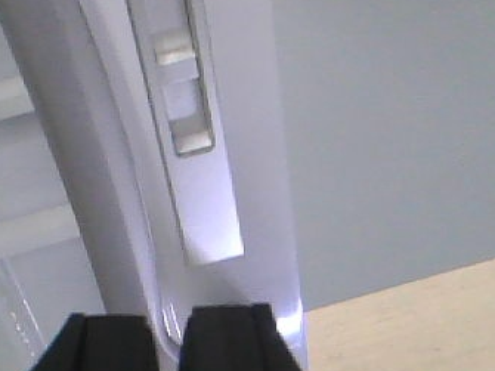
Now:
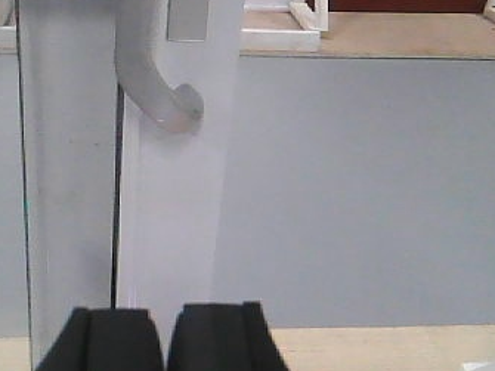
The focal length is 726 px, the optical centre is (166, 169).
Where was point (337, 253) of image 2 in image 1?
[406, 183]
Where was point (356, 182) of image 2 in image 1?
[406, 88]
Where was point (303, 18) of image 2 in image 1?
out of view
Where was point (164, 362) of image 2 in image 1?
on the gripper
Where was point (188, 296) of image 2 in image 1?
out of view
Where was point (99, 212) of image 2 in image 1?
out of view
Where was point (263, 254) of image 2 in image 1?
[327, 206]
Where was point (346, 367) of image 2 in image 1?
[451, 323]
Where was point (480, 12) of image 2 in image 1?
out of view
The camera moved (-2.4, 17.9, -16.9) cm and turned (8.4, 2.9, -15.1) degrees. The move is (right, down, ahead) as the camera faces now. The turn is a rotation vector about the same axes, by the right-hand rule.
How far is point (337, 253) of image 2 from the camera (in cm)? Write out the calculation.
Match in image 1: (406, 183)
Lens distortion: small
Without the rotation = (406, 183) rotated by (-8.4, -2.9, 15.1) degrees = (345, 346)
Parallax in y = 346 - 253 = 93 px
Pixels from centre = 346 - 169 = 177 px
Depth = (focal length * move down - pixels from centre * move ahead) / parallax = (726 * 17.9 - 177 * (-16.9)) / 93 = (12995.4 - (-2991.3)) / 93 = 15986.7 / 93 = 171.9 cm
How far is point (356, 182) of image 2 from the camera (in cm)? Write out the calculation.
Match in image 1: (406, 88)
Lens distortion: small
Without the rotation = (406, 88) rotated by (-8.4, -2.9, 15.1) degrees = (365, 254)
Parallax in y = 254 - 182 = 72 px
Pixels from centre = 254 - 169 = 85 px
Depth = (focal length * move down - pixels from centre * move ahead) / parallax = (726 * 17.9 - 85 * (-16.9)) / 72 = (12995.4 - (-1436.5)) / 72 = 14431.9 / 72 = 200.4 cm
